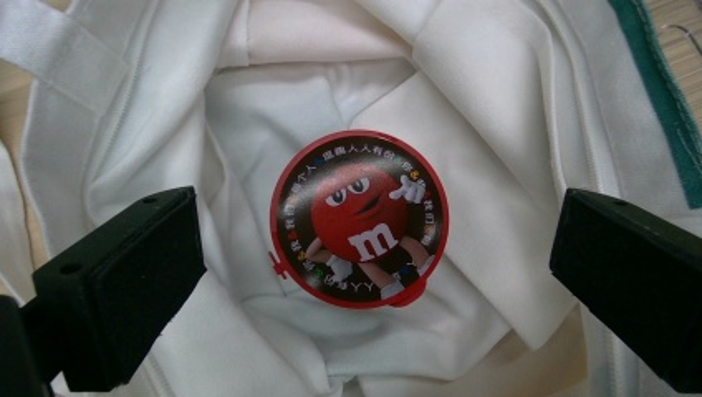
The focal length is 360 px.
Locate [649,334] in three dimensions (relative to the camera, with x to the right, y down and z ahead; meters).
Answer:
(0.058, 0.026, 0.069)

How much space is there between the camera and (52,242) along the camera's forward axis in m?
0.117

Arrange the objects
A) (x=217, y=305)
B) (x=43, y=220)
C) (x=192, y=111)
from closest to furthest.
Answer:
(x=43, y=220)
(x=217, y=305)
(x=192, y=111)

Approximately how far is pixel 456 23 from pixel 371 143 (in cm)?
9.0

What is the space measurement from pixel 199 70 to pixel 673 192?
0.194 metres

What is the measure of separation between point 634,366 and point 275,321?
5.52 inches

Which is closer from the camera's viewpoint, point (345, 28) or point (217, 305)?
point (217, 305)

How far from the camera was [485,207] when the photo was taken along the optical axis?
0.194 m

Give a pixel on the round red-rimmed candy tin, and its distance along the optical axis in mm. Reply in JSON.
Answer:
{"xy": [358, 219], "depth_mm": 125}

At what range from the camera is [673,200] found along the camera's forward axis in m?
0.120

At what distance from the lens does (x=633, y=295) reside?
0.071 m

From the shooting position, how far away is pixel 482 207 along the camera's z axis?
194 millimetres

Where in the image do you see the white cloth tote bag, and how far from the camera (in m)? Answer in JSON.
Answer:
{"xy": [462, 100], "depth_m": 0.181}

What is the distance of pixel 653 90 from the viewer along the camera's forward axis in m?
0.131

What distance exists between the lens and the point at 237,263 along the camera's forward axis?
0.192 meters

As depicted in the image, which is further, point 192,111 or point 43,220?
point 192,111

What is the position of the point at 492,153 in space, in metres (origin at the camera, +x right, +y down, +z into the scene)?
(0.078, -0.025, 0.199)

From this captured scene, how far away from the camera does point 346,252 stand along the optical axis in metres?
0.124

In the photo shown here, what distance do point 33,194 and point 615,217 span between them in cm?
16.3
